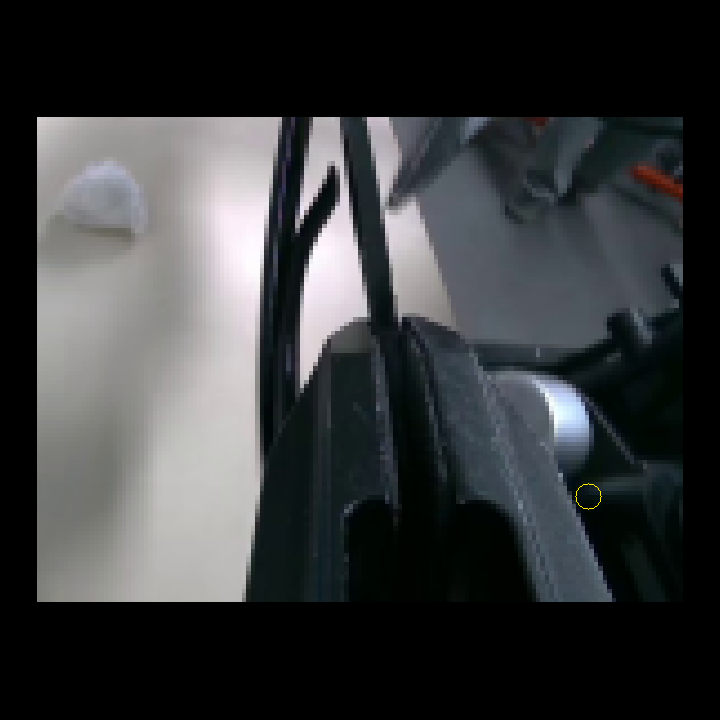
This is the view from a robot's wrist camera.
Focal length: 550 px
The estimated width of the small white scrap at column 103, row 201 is 1.3 in.
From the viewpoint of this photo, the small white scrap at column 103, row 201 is 8.9 in away.
